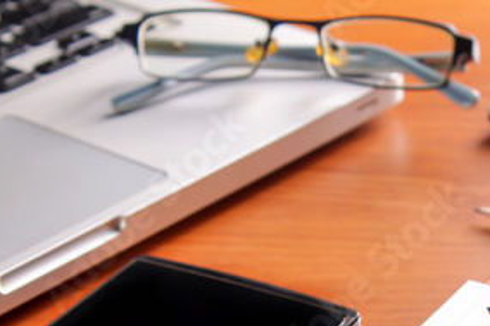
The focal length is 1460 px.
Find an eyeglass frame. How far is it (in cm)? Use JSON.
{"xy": [323, 54], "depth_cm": 54.6}
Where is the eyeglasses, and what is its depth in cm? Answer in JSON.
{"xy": [299, 50], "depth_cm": 55.6}
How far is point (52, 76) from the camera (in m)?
0.566
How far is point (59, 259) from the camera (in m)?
0.476
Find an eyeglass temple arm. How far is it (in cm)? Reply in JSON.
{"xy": [418, 71], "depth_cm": 54.5}
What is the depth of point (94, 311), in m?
0.458
